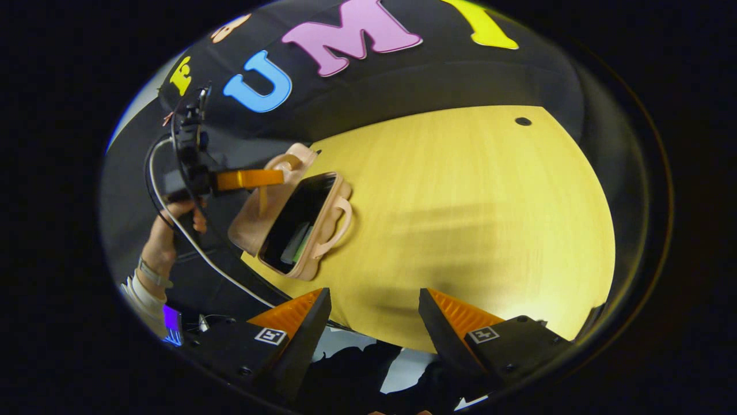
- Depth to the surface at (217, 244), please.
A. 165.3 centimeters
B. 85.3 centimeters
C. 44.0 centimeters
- B. 85.3 centimeters
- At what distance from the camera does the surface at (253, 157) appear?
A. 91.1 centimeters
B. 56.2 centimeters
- A. 91.1 centimeters
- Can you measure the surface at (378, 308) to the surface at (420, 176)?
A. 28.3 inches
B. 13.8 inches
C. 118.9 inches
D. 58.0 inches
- B. 13.8 inches
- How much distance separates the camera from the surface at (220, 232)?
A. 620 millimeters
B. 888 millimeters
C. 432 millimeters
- B. 888 millimeters
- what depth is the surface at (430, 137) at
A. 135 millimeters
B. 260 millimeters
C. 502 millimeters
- C. 502 millimeters
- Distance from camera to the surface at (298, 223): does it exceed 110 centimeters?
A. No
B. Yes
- A. No
